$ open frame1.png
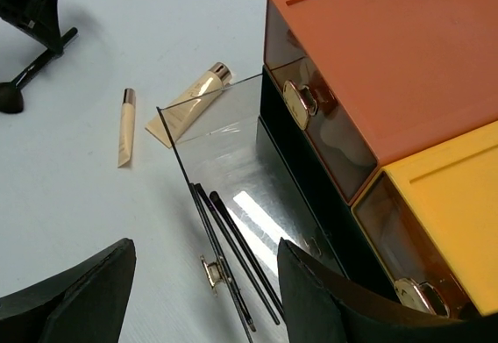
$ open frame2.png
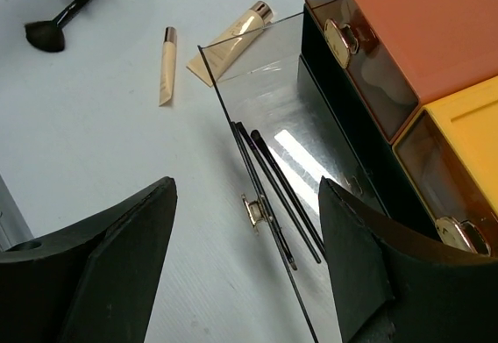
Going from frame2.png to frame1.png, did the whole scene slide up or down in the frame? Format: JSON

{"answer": "down"}

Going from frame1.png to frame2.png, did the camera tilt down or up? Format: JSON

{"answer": "down"}

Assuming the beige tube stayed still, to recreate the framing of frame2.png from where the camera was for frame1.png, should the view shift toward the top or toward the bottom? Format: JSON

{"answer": "toward the bottom"}

